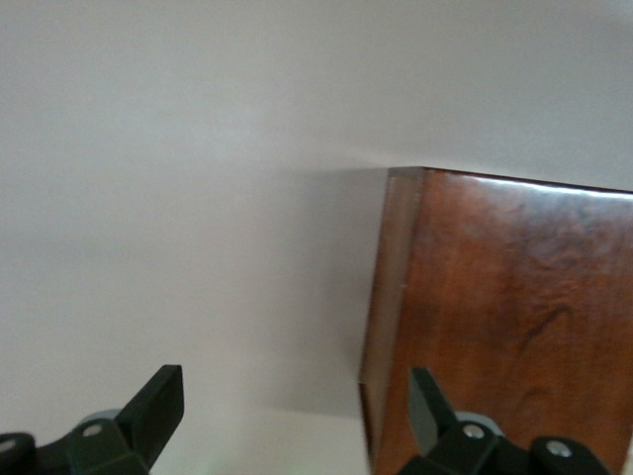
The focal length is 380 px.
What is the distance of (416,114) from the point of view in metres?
0.55

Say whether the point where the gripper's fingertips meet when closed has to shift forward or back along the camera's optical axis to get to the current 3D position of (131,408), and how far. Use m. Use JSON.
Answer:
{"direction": "back", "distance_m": 0.045}

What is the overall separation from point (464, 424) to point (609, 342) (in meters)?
0.36

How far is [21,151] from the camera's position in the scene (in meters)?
0.58

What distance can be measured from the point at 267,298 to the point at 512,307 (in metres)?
0.36

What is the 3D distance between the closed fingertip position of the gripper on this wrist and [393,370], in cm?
24.9

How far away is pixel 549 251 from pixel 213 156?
1.483 feet

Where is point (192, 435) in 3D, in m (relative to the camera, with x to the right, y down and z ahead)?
(-0.219, 0.334, 0.654)

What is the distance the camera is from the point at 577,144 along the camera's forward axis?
547 mm

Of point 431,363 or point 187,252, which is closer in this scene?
point 431,363

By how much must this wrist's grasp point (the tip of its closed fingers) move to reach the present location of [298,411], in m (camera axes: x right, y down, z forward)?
(-0.025, 0.221, 0.474)

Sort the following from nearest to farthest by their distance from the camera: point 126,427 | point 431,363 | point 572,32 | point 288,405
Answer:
point 126,427, point 431,363, point 572,32, point 288,405

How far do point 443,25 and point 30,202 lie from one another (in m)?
0.67

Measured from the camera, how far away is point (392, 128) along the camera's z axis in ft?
1.82

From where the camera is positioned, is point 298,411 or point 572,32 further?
point 298,411

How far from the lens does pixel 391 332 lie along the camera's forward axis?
15.92 inches

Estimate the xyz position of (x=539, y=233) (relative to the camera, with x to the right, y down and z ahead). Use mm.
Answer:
(207, -8, 359)

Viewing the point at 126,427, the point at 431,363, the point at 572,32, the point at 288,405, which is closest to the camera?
the point at 126,427

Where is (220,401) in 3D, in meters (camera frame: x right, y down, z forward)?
(-0.167, 0.268, 0.641)

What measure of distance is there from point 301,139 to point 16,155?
0.44 meters

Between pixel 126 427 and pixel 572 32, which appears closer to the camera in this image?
pixel 126 427

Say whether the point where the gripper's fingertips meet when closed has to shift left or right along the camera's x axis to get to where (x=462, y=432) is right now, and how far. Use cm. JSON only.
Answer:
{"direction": "right", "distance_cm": 5.0}

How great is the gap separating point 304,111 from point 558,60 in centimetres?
36.1

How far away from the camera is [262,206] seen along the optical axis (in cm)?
58.0

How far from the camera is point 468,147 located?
55.4 centimetres

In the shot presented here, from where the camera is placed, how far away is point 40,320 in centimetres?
62.6

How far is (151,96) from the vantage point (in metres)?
0.56
